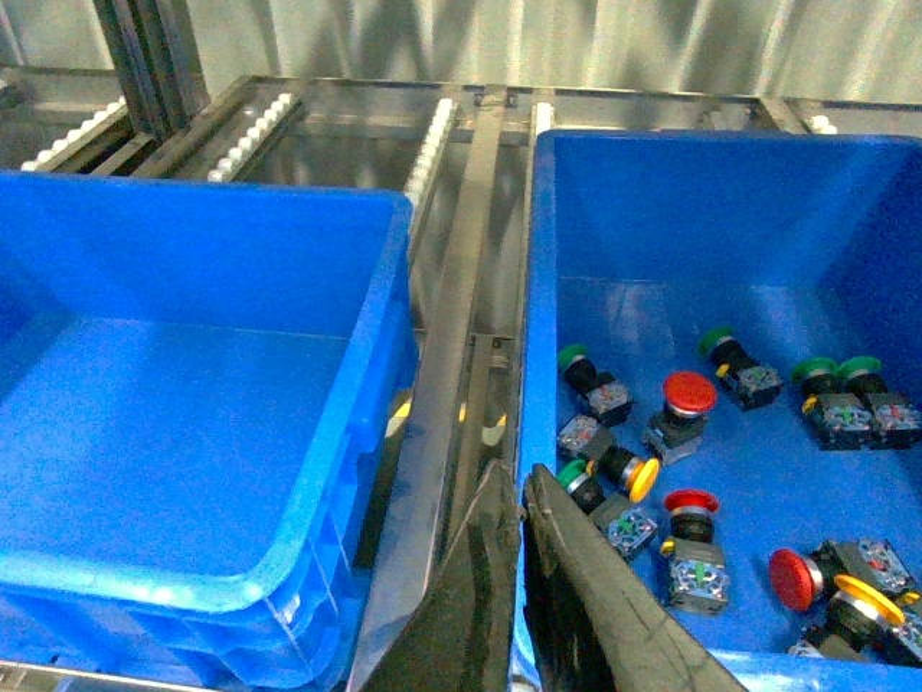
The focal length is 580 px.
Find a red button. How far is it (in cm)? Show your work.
Pixel: (689, 392)
Edge pixels: (664, 392), (716, 392)
Apparent size = 716 - 664 = 52 px
True size ~ 4.1 cm
Depth = focal length * true size / apparent size = 580 * 4.1 / 52 = 45.7 cm
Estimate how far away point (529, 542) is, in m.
0.088
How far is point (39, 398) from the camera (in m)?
0.537
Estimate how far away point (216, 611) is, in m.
0.227
